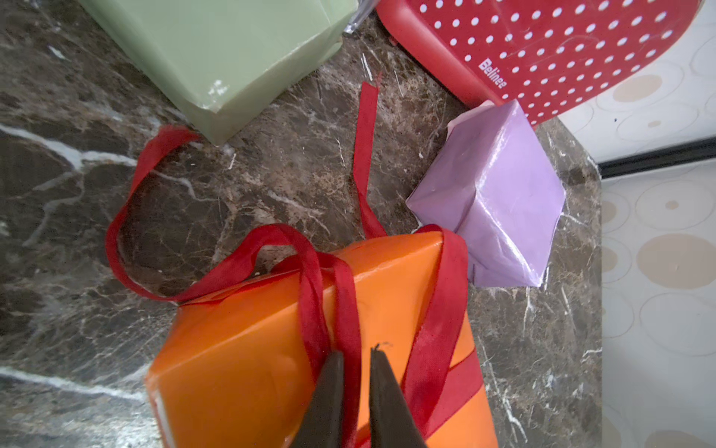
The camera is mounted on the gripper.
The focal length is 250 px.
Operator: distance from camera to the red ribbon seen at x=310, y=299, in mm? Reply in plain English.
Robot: Relative to the camera, the red ribbon seen at x=310, y=299 sits at a depth of 98 mm.
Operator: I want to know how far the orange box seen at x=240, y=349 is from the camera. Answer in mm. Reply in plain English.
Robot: The z-distance from the camera to the orange box seen at x=240, y=349 is 84 mm.
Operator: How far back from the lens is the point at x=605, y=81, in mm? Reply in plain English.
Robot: Measured from the camera, the point at x=605, y=81 is 271 mm away.
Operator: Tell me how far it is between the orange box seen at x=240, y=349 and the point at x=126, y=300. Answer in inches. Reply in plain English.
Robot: The vector from the orange box seen at x=240, y=349 to the point at x=126, y=300 has a length of 4.6 in.
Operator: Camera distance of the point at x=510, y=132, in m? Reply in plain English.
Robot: Measured from the camera, the point at x=510, y=132 is 0.239 m away.
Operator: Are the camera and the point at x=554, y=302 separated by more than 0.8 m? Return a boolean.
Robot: False
